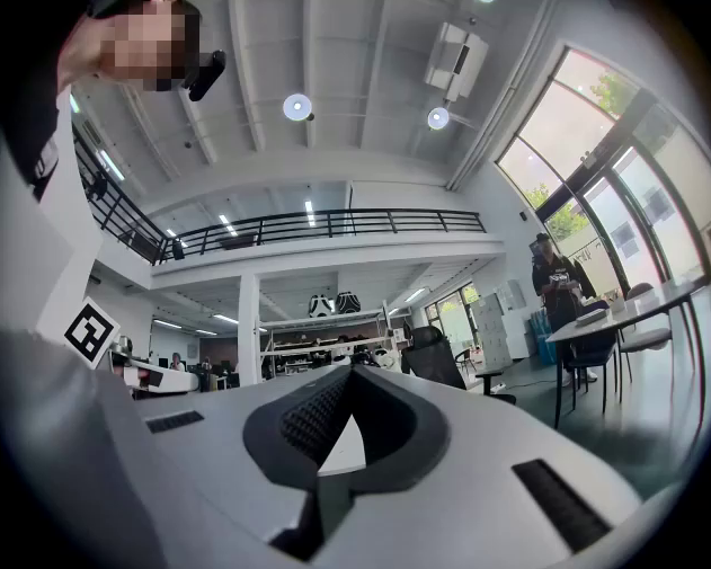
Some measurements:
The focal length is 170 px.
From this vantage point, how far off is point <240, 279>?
2.47 m.
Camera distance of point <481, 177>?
3.36 m.
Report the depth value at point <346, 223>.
3.27 m.
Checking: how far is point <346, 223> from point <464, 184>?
3.77 m.
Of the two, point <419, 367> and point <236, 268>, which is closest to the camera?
Point <419, 367>.
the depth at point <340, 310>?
2.57 m.
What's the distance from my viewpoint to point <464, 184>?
3.95 m.
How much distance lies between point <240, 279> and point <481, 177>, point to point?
5.89 m.
